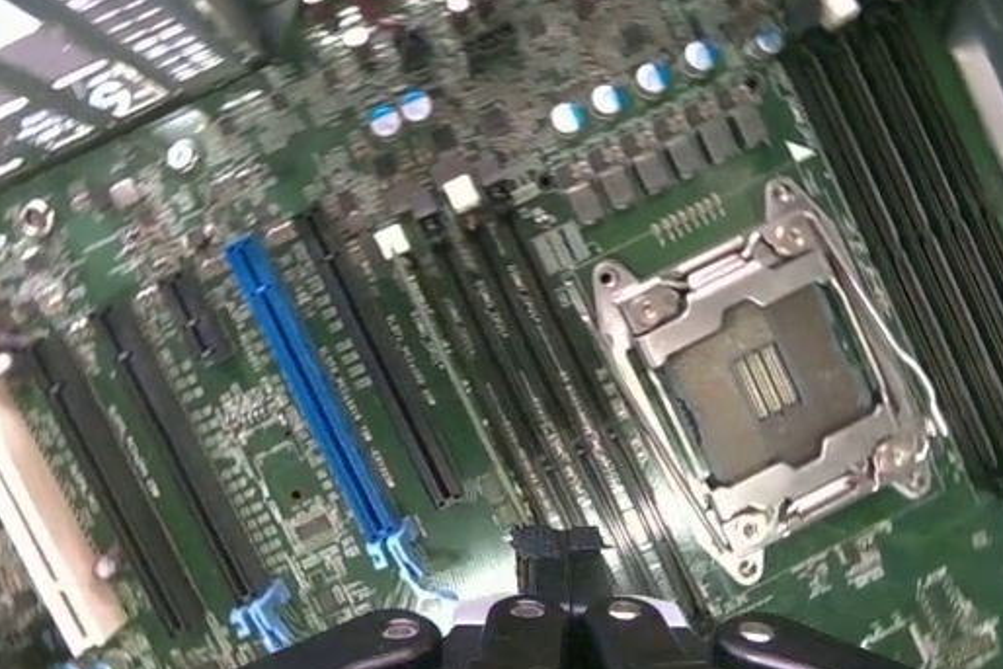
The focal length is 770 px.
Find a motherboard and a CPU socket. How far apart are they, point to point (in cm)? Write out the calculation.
Motherboard: pixel (617, 231), depth ≈ 22.0 cm
CPU socket: pixel (760, 367), depth ≈ 22.2 cm
Offset in the image plane ≈ 5.7 cm
Depth offset = 22.2 - 22.0 = 0.2 cm
Total distance = sqrt(offset in the image plane^2 + depth offset^2) = sqrt(5.7^2 + 0.2^2) = 5.7 cm
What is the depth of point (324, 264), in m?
0.209
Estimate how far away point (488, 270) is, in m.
0.213
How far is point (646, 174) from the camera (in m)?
0.214
